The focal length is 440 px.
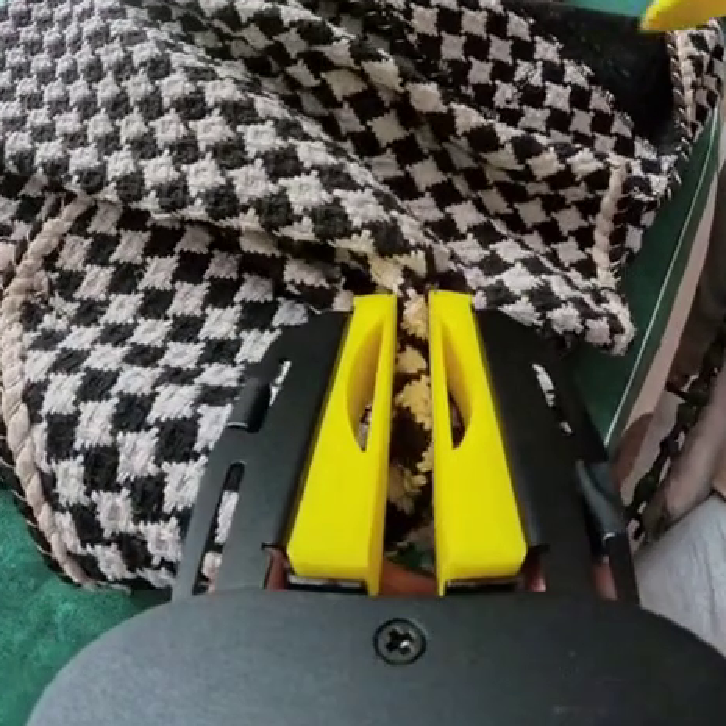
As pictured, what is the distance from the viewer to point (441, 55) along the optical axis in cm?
18.3

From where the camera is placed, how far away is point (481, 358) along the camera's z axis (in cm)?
10.0

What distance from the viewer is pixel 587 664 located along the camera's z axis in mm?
45

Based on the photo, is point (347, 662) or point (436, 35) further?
point (436, 35)

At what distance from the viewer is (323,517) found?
0.241ft

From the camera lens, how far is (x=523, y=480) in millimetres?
75

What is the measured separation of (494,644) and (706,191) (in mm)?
332

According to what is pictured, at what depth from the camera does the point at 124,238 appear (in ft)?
0.58

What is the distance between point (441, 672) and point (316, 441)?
4.9 centimetres

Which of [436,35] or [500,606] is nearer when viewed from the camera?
[500,606]

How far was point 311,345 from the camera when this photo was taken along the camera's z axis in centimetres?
10.7

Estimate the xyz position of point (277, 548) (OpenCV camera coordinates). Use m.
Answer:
(-0.015, 0.031, 0.071)

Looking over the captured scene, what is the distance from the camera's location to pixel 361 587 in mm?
67

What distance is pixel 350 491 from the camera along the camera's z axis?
77 millimetres

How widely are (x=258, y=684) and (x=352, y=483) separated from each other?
38 millimetres

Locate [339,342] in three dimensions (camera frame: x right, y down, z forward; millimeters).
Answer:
(-6, -5, 108)

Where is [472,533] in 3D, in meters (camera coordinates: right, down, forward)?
(0.017, 0.028, 0.069)

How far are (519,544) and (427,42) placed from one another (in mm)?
217
